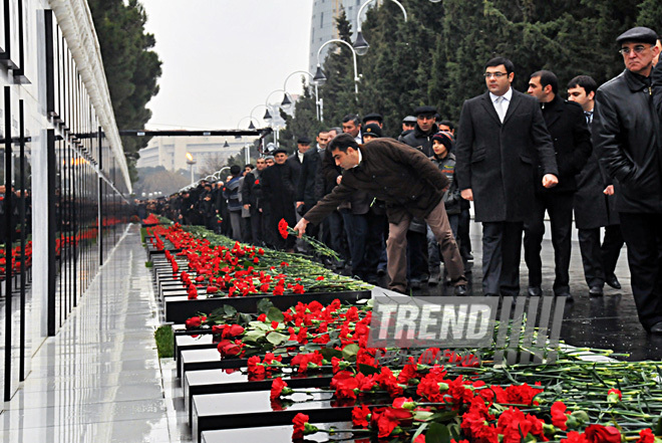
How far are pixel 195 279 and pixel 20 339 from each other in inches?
105

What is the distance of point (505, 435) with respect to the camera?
8.69ft

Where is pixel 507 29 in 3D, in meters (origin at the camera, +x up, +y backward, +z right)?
(4.82, -24.00, 4.43)

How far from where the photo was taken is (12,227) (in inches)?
230

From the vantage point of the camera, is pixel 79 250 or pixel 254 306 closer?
pixel 254 306

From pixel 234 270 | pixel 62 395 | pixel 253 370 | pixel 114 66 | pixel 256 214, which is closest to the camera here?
pixel 253 370

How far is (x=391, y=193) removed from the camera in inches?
372

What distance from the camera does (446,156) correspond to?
1216 cm

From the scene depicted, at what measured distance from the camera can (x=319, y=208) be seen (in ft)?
29.5

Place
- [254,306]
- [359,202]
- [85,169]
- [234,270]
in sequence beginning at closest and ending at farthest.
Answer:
[254,306] < [234,270] < [359,202] < [85,169]

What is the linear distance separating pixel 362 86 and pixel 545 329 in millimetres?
38718

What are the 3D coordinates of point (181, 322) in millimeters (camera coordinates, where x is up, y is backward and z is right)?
(-738, -6953, -1093)

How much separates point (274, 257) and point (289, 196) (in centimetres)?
869

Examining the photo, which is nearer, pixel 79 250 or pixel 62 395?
pixel 62 395

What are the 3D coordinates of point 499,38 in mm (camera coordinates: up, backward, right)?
(4822, -25203, 4438)

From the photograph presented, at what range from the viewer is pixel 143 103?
6050 centimetres

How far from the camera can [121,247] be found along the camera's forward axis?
31.0 metres

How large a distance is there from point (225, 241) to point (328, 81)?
177 ft

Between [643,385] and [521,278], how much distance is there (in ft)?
26.6

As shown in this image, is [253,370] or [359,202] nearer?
[253,370]

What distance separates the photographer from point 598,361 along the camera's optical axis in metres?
4.04

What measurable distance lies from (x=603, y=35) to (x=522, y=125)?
50.0 feet

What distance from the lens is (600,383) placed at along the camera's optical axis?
3.44m
